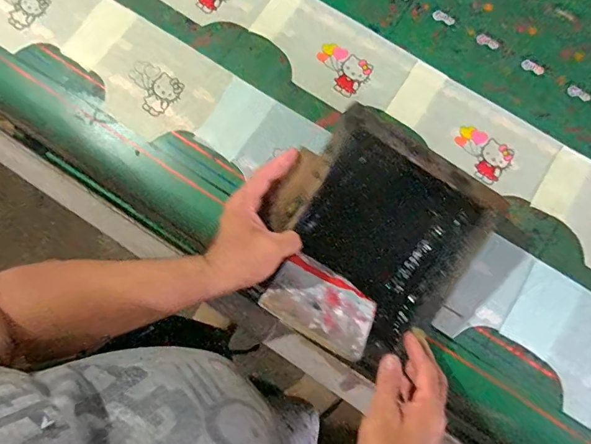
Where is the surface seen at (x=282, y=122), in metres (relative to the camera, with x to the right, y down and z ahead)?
(-0.019, -0.144, 0.594)

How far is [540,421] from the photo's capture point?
0.524 meters

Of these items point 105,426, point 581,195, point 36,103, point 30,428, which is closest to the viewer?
point 30,428

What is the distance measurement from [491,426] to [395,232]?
277 millimetres

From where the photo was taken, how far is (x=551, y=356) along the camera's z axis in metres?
0.530

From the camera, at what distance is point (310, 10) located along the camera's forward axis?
24.89 inches

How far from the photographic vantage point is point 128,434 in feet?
1.045

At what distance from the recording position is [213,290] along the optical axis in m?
0.444

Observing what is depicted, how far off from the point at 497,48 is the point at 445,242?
336mm

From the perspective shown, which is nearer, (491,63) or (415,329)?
(415,329)

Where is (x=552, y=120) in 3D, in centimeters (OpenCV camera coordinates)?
(37.7, -14.8, 60.0)

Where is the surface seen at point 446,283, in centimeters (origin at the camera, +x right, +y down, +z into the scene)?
(18.5, 7.5, 50.4)

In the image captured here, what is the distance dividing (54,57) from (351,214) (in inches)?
20.02

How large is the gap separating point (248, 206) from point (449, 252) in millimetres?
253

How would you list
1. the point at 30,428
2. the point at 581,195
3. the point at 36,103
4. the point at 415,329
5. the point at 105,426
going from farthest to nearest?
the point at 36,103
the point at 581,195
the point at 415,329
the point at 105,426
the point at 30,428

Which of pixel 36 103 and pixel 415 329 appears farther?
pixel 36 103

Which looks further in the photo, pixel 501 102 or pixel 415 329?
pixel 501 102

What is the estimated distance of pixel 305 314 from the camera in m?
0.466

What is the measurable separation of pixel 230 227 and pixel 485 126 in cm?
40.4

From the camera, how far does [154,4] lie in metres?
0.638

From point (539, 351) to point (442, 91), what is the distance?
37.9 cm

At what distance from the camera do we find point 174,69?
0.603 metres

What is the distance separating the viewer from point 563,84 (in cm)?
61.0
